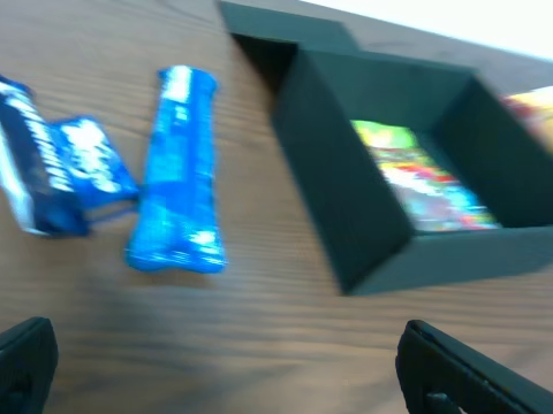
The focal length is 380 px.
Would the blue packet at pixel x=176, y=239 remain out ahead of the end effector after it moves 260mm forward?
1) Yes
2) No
2
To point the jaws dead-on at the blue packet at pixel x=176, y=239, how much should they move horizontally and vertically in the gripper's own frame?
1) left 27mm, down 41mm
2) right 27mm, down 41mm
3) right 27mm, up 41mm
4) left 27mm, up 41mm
1
